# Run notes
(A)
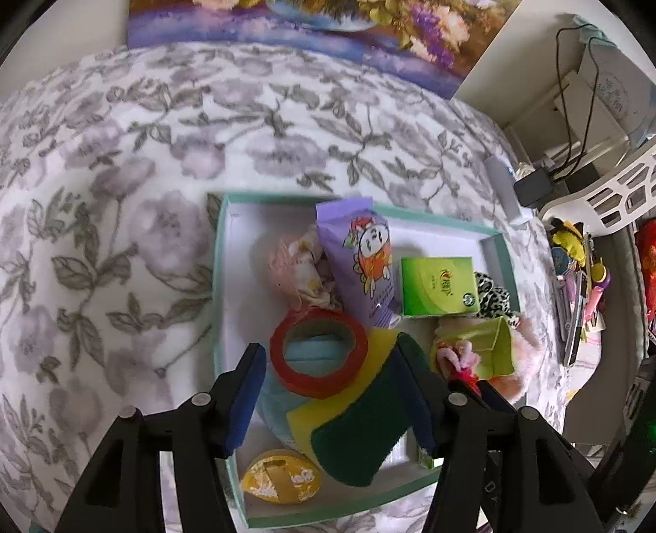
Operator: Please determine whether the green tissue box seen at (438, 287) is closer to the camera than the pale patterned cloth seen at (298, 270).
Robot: no
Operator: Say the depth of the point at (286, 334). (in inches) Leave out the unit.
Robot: 6
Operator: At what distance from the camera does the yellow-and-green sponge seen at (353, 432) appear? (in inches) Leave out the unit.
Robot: 5
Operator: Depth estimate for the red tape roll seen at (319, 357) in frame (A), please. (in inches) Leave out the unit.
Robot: 6
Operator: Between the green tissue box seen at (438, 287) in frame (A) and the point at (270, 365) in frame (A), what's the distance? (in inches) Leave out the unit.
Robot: 5
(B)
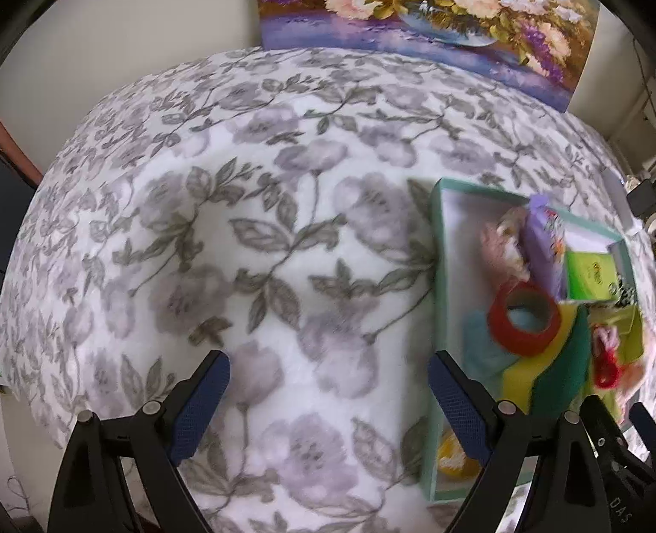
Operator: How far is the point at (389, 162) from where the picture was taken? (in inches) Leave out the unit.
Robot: 9
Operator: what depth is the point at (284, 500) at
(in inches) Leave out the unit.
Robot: 5
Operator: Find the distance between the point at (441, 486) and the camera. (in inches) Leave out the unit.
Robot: 5
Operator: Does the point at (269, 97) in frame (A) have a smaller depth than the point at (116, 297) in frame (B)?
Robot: no
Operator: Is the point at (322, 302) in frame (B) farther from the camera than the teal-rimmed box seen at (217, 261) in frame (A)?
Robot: yes
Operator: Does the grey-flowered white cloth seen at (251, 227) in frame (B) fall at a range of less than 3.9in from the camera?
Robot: no
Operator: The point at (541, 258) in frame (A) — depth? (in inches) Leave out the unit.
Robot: 14
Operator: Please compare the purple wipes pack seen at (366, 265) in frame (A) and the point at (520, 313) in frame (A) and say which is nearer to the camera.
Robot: purple wipes pack seen at (366, 265) in frame (A)
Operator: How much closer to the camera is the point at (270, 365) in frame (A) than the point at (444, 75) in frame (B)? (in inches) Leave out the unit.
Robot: 6
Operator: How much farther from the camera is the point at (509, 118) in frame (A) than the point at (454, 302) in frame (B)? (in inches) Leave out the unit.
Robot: 12
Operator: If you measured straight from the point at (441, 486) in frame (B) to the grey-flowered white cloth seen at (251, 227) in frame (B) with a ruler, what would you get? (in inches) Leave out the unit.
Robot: 10
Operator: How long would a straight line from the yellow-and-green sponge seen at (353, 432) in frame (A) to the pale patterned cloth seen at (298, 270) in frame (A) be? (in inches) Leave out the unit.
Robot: 4
